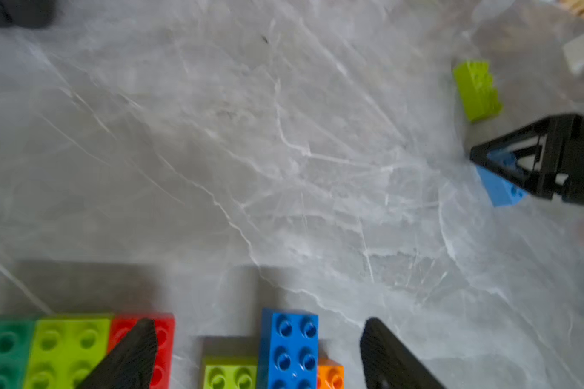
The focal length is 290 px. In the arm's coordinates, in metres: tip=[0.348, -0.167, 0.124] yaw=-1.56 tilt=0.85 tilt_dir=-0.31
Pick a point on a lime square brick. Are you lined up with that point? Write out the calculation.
Lime square brick: pixel (230, 375)
Going straight down, the gripper lands at: (202, 305)
Error right in the image: about 0.016 m
Error up in the image: about -0.036 m
Image right, in the arm's axes = (cos(yaw), sin(yaw)) = (cos(-1.56), sin(-1.56)) = (0.011, -1.000)
Image up, in the arm's axes = (-sin(yaw), cos(yaw)) = (1.000, 0.011)
Move = error right * image right + error up * image up = 0.016 * (0.011, -1.000) + (-0.036) * (1.000, 0.011) = (-0.036, -0.016) m
New position = tip + move = (0.348, -0.167) + (-0.036, -0.016) = (0.312, -0.183) m
Length of the move = sqrt((-0.036)^2 + (-0.016)^2) = 0.039 m
Lined up (within 0.02 m)? 0.039 >= 0.02, so no
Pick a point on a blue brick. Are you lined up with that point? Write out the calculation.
Blue brick: pixel (287, 361)
Going straight down, the gripper lands at: (202, 305)
Error right in the image: about 0.044 m
Error up in the image: about -0.026 m
Image right, in the arm's axes = (cos(yaw), sin(yaw)) = (cos(-1.56), sin(-1.56)) = (0.011, -1.000)
Image up, in the arm's axes = (-sin(yaw), cos(yaw)) = (1.000, 0.011)
Move = error right * image right + error up * image up = 0.044 * (0.011, -1.000) + (-0.026) * (1.000, 0.011) = (-0.026, -0.044) m
New position = tip + move = (0.348, -0.167) + (-0.026, -0.044) = (0.322, -0.211) m
Length of the move = sqrt((-0.026)^2 + (-0.044)^2) = 0.051 m
Lined up (within 0.02 m)? 0.051 >= 0.02, so no
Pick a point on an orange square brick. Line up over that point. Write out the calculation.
Orange square brick: pixel (329, 370)
Going straight down, the gripper lands at: (202, 305)
Error right in the image: about 0.085 m
Error up in the image: about -0.039 m
Image right, in the arm's axes = (cos(yaw), sin(yaw)) = (cos(-1.56), sin(-1.56)) = (0.011, -1.000)
Image up, in the arm's axes = (-sin(yaw), cos(yaw)) = (1.000, 0.011)
Move = error right * image right + error up * image up = 0.085 * (0.011, -1.000) + (-0.039) * (1.000, 0.011) = (-0.038, -0.085) m
New position = tip + move = (0.348, -0.167) + (-0.038, -0.085) = (0.310, -0.252) m
Length of the move = sqrt((-0.038)^2 + (-0.085)^2) = 0.093 m
Lined up to begin with (within 0.02 m)? 0.093 >= 0.02, so no
